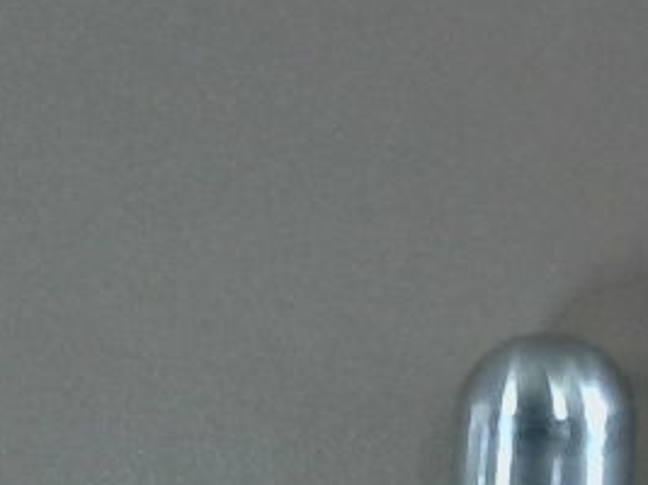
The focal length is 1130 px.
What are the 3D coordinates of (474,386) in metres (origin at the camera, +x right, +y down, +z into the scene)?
(0.021, 0.021, 0.159)

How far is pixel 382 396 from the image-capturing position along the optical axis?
0.568ft

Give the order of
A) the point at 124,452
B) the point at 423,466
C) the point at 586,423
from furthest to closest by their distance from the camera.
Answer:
the point at 124,452
the point at 423,466
the point at 586,423

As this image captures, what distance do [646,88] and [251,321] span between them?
72 mm

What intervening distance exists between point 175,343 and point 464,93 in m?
0.064

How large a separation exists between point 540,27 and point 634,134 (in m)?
0.020

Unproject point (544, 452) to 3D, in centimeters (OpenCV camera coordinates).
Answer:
(3.0, 2.8, 14.9)

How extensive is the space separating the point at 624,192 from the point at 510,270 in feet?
0.066

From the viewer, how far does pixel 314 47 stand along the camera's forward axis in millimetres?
172

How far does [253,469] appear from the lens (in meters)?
0.185

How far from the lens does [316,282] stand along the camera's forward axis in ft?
0.577

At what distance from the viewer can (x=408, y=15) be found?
16.4cm

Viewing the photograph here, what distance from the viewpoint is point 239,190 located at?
180 millimetres

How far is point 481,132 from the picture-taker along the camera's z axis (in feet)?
0.529

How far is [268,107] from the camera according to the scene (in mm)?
176

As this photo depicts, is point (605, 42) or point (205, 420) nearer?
point (605, 42)

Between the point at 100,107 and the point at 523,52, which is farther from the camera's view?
the point at 100,107

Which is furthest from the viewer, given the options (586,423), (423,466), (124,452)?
(124,452)

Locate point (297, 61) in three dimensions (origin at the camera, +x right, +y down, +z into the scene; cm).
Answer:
(-0.4, -2.7, 17.3)

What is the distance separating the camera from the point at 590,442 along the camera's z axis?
14.9 cm

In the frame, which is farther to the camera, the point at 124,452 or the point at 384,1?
the point at 124,452

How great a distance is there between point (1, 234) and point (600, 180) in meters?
0.105

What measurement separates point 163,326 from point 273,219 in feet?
0.090
